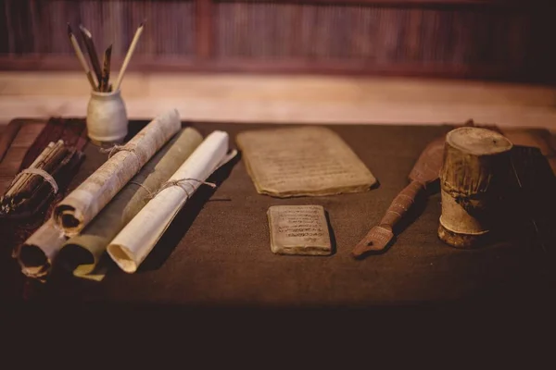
Give me the depth of the white parchment roll. Measure in metres. Roughly is fine. Reply in plain English. -> Maybe 1.6 m.
Please report the distance between the lens and the aged paper @ x=126, y=207. Measure in metres. Roughly is fine. Reply in plain English. -> The aged paper @ x=126, y=207 sits about 1.5 m away.
From the ceramic brush pot @ x=107, y=117, how far is the point at x=462, y=142 (metres)? Roughly is fine. Reply in plain English. -> ~0.7 m
At what distance from the camera does the ceramic brush pot appear (metres)? Roughly is fine. Reply in plain English. -> It's about 1.8 m away.
